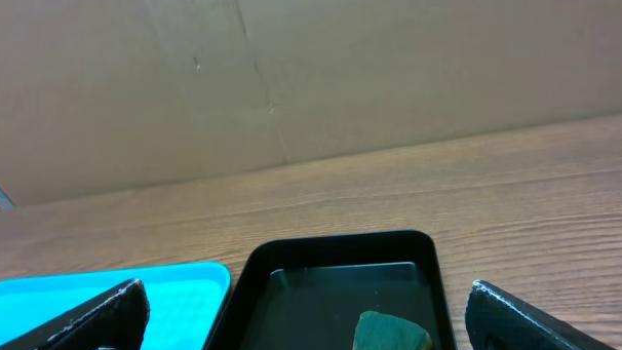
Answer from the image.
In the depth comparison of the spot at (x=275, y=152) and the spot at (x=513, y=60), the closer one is the spot at (x=513, y=60).
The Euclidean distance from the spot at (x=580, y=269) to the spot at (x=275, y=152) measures 0.481 meters.
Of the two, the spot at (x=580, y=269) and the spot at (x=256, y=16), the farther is the spot at (x=256, y=16).
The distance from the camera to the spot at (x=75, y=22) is 0.561 meters.
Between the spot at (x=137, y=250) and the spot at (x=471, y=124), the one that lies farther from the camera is the spot at (x=471, y=124).
